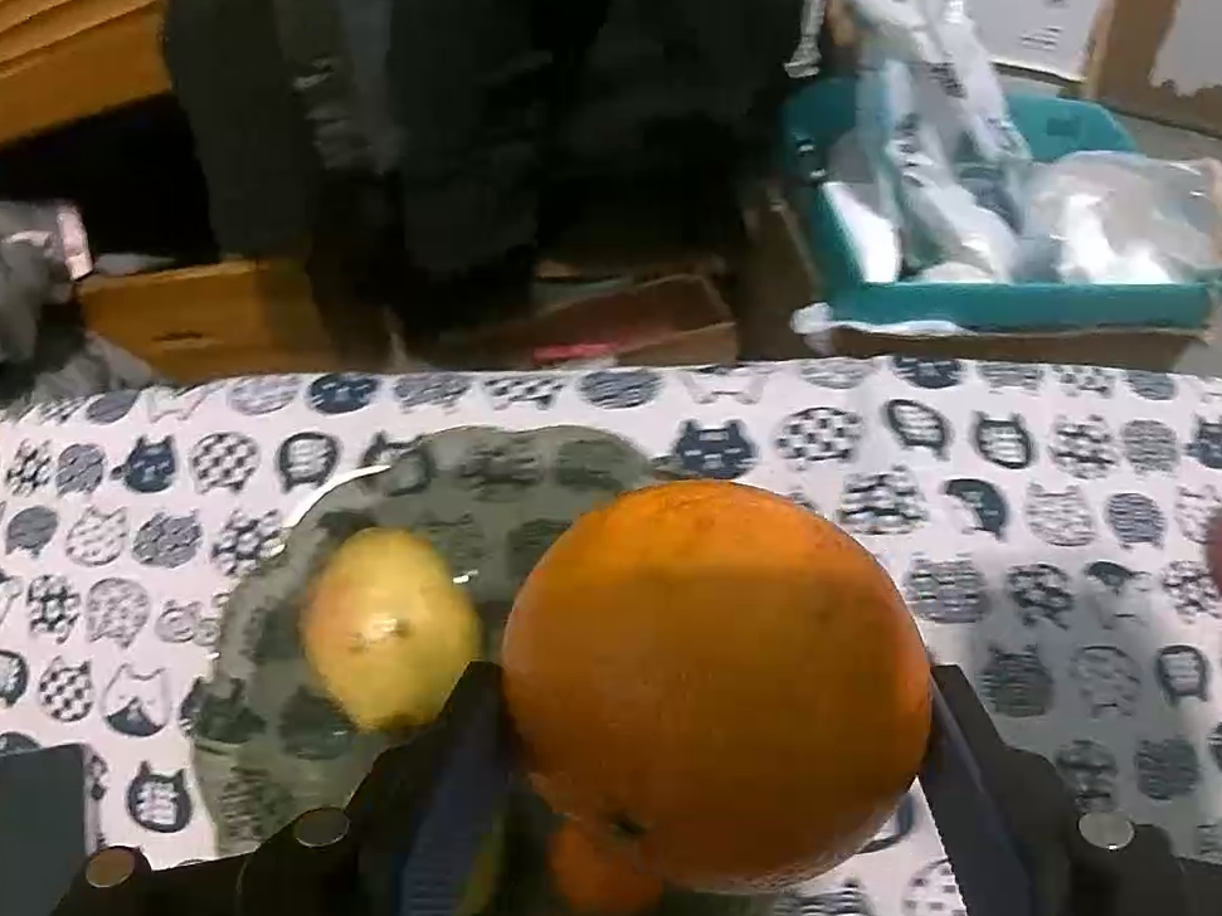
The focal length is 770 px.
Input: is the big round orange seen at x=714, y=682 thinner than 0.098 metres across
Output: yes
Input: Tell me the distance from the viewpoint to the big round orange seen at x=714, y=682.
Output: 8.8 centimetres
